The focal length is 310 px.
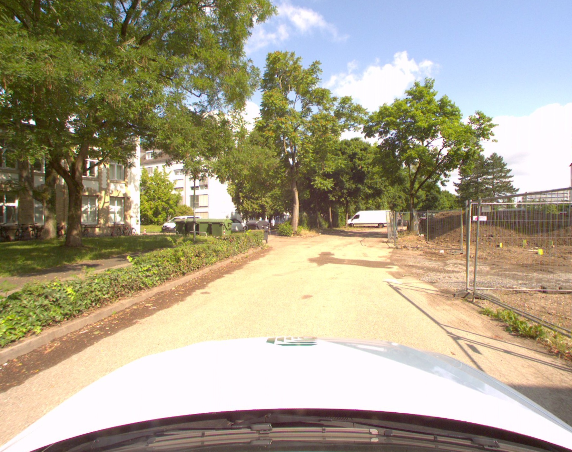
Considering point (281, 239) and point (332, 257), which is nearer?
point (332, 257)

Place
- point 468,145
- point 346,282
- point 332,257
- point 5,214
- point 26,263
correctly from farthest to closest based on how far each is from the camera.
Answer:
point 5,214 → point 468,145 → point 332,257 → point 26,263 → point 346,282

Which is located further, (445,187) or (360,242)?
(445,187)

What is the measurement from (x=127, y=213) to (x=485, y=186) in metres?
75.6

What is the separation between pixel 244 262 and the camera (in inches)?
446

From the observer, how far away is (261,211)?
1577 inches

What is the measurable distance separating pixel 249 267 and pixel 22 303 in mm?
5964

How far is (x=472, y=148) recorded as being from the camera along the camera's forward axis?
20.4m

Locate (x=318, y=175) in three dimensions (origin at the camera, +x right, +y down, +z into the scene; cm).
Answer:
(256, -394, 2465)

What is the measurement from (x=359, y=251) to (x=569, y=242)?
9.69m

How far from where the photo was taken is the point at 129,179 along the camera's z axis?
89.2ft

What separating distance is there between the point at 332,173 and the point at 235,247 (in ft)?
50.6

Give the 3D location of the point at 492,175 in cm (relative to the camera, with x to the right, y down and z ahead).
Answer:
(4782, -1142, 7170)

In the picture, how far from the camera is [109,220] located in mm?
25880

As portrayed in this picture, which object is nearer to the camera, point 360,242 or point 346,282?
point 346,282

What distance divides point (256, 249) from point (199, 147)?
26.4ft

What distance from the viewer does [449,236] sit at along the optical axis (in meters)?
19.7

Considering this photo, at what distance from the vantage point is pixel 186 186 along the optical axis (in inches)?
2287

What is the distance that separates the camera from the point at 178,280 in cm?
732

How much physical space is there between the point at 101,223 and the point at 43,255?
1561 cm

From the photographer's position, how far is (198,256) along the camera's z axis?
28.1 ft

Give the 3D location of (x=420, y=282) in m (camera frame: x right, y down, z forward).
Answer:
(3.53, 1.47, 8.23)

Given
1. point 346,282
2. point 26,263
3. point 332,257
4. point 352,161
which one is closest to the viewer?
point 346,282
